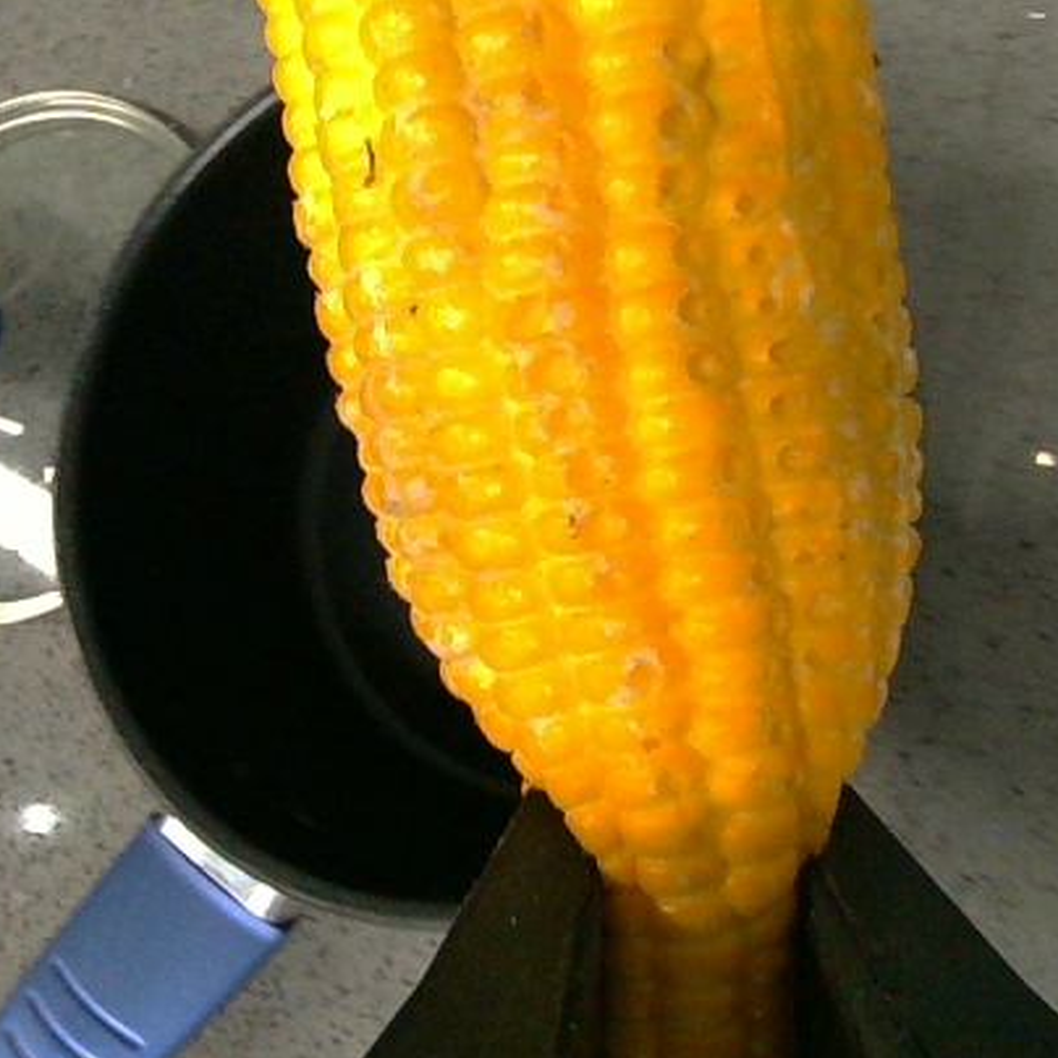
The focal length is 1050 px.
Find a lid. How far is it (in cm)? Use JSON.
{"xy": [1, 223], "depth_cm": 35.0}
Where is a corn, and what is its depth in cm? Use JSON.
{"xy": [582, 124], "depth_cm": 7.1}
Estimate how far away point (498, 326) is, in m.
0.073
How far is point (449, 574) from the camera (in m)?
0.079
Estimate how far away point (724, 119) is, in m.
0.071
